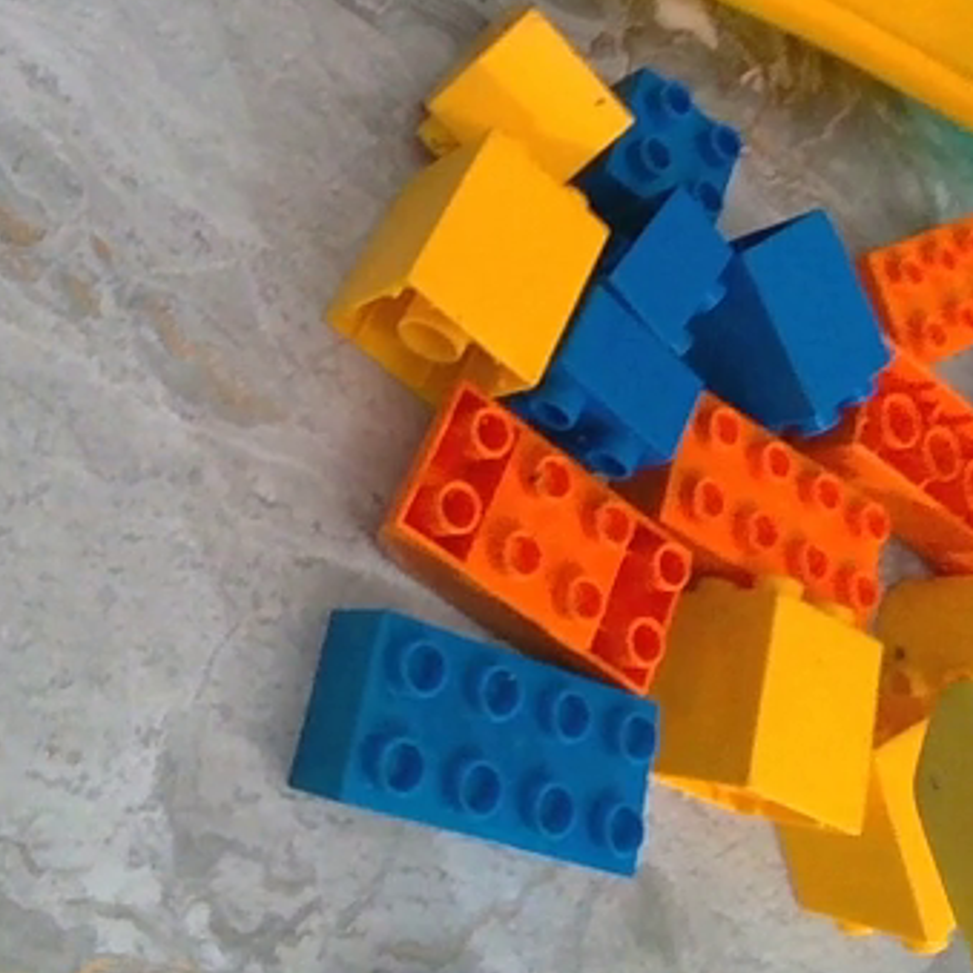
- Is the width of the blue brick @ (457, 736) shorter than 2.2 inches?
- yes
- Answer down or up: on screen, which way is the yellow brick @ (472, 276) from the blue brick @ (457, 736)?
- up
